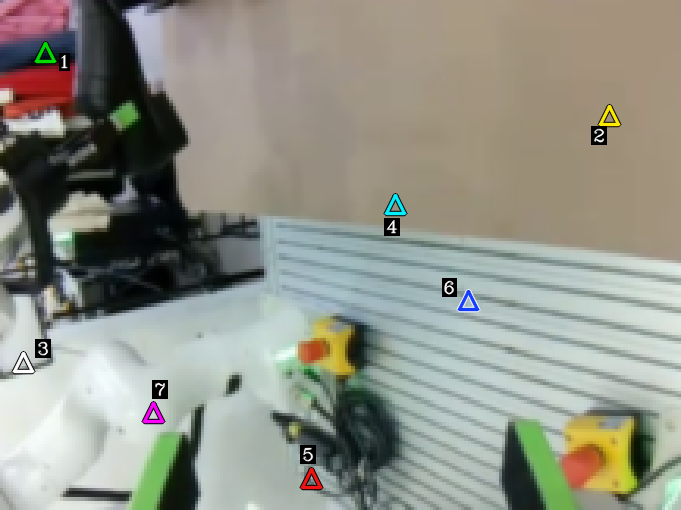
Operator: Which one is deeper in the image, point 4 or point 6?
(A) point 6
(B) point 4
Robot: (A)
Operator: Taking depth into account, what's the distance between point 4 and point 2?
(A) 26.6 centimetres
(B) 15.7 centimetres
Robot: (A)
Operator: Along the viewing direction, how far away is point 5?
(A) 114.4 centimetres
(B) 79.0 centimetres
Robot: (A)
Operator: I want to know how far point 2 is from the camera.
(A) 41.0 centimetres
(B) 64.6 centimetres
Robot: (A)
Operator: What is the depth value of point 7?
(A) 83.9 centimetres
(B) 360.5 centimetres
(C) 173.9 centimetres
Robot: (A)
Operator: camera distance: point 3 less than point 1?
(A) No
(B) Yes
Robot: (B)
